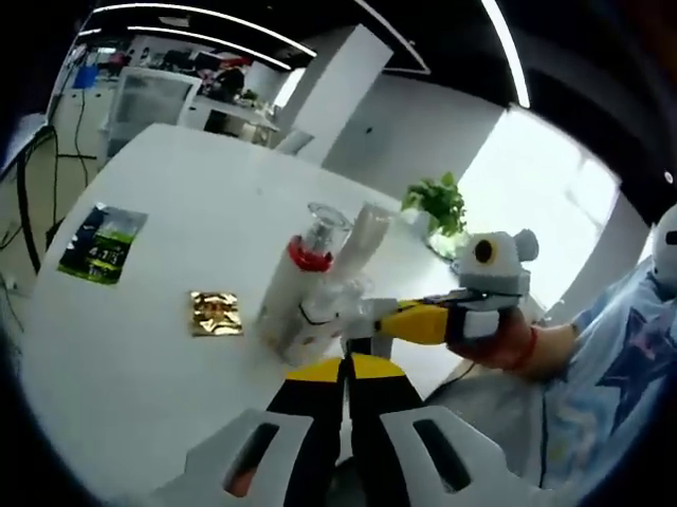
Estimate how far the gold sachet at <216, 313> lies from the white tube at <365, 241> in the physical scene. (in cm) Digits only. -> 19.2
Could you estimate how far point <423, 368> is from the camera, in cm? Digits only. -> 33.7
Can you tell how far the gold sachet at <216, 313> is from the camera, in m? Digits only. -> 0.230
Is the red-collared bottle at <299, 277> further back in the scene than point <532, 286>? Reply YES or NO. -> NO
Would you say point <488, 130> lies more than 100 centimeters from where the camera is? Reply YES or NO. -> YES
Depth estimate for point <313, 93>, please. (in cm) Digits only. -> 228.9
